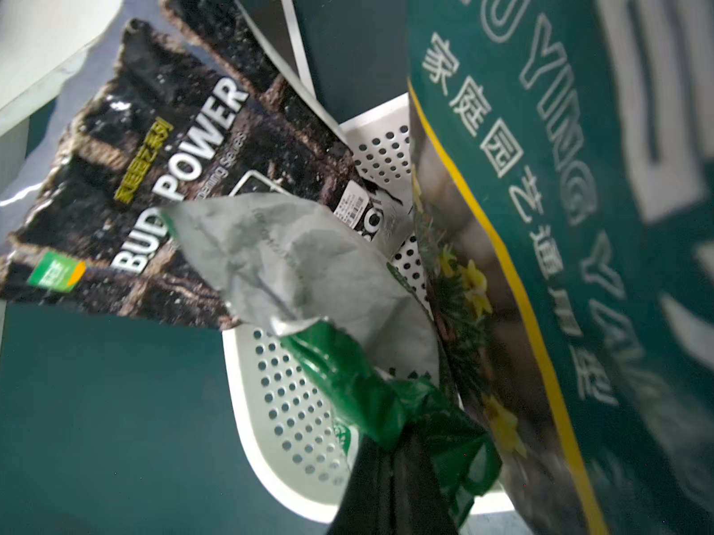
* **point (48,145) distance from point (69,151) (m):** 0.010
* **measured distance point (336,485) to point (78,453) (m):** 0.404
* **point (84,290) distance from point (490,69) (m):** 0.207
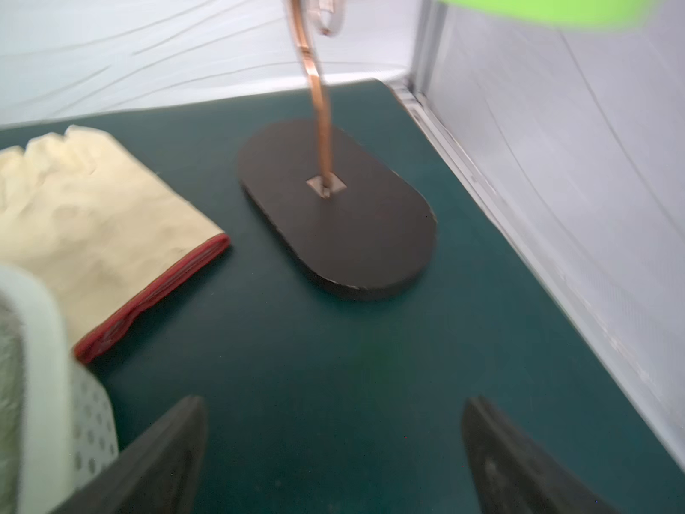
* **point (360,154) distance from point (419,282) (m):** 0.146
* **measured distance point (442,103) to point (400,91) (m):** 0.079
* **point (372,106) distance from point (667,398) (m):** 0.387
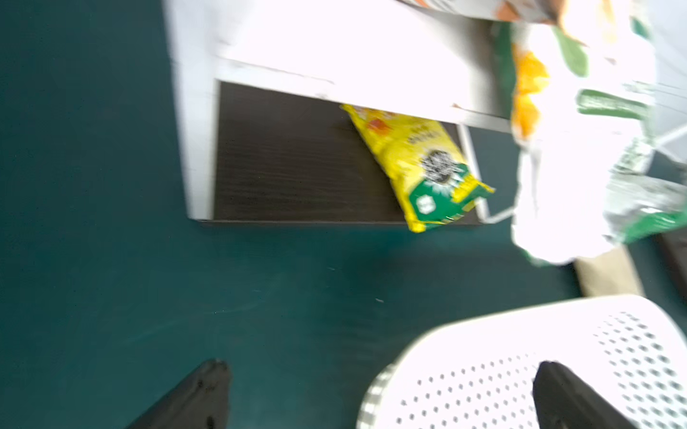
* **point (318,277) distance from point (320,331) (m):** 0.040
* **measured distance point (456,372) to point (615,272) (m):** 0.275
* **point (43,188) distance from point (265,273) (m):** 0.150
